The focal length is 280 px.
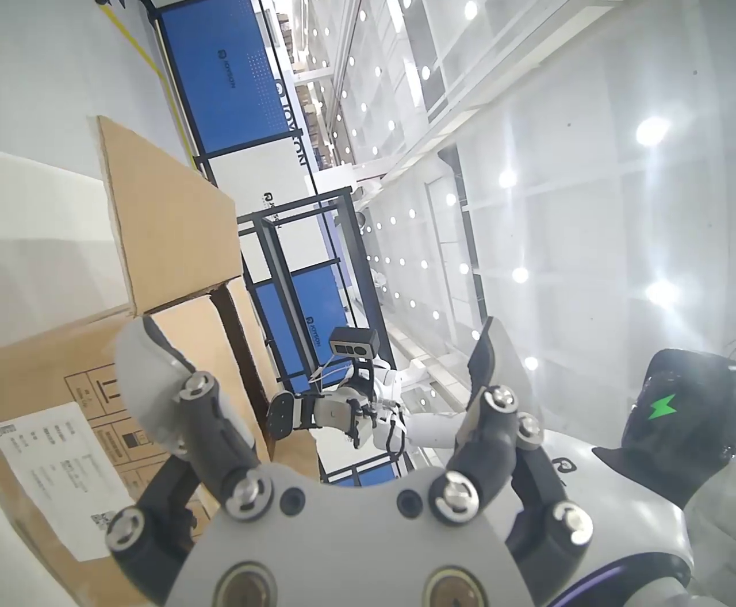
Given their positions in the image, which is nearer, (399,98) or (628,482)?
(628,482)

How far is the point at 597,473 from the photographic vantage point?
1.335 ft

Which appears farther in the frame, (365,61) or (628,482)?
(365,61)

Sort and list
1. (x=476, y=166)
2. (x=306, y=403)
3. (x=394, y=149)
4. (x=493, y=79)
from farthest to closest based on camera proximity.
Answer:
(x=394, y=149), (x=476, y=166), (x=493, y=79), (x=306, y=403)

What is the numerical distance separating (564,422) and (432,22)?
23.997 feet

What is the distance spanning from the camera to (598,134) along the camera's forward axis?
329.1 cm

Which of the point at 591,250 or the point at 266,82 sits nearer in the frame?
the point at 266,82

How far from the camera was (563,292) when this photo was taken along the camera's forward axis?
171.56 inches

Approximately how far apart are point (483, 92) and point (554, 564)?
5.463 meters

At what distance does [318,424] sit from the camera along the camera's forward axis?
1.233 ft

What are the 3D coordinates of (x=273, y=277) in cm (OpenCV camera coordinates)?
(-28.9, -11.5, 101.6)

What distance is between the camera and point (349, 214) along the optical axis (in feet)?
3.273

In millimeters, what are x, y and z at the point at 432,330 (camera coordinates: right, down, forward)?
(2257, 629, 7727)

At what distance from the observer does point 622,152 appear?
123.06 inches

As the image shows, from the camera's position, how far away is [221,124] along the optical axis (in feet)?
8.952

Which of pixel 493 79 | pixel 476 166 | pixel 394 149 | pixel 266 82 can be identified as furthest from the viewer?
pixel 394 149

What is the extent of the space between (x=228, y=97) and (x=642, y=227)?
16.660 ft

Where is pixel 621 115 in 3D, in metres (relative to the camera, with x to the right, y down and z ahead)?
(3.270, -2.344, 3.004)

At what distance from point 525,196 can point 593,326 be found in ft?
7.621

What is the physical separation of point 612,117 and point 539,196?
130.8 centimetres

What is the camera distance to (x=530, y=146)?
4.106 meters

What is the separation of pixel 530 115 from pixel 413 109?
229.8 cm

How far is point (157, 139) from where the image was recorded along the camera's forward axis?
200.0 cm
